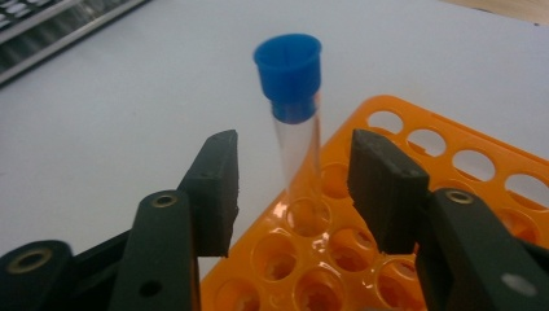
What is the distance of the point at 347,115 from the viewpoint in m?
0.217

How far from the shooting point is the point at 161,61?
28.6 cm

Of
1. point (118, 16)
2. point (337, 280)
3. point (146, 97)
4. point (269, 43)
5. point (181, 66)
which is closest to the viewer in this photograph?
point (269, 43)

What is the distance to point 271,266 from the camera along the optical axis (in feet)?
0.388

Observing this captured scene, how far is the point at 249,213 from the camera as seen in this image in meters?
0.182

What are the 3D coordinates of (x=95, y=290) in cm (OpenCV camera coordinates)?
(-3.8, 2.9, 6.0)

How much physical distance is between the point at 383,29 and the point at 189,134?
8.23 inches

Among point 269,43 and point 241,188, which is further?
point 241,188

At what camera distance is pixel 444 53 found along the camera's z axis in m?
0.242

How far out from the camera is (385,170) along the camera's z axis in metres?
0.077

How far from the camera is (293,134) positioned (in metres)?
0.083

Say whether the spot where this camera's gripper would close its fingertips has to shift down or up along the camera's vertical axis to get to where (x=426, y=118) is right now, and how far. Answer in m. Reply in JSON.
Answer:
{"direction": "up", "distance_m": 0.026}

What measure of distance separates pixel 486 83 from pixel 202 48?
25.6 centimetres

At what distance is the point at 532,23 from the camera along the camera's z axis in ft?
0.818

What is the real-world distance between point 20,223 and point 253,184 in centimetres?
16.9

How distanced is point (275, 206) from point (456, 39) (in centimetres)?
24.0

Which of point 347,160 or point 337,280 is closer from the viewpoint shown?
point 337,280

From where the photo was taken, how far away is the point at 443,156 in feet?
0.439

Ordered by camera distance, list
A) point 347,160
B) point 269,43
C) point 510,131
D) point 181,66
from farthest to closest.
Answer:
point 181,66
point 510,131
point 347,160
point 269,43

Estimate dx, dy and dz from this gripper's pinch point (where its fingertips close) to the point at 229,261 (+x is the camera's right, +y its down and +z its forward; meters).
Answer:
(-0.027, 0.038, 0.006)

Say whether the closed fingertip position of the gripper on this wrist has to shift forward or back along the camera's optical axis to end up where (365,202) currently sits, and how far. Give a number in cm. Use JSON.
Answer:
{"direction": "back", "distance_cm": 2.4}

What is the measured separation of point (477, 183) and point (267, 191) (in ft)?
0.379

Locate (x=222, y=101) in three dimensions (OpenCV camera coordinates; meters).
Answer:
(-0.045, -0.046, 0.243)

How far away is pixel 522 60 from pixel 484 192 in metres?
0.179

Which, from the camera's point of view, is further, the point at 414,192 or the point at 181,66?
the point at 181,66

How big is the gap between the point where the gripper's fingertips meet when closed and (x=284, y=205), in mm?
25

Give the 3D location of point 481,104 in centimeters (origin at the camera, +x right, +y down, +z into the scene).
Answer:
(15.4, -3.8, 20.7)
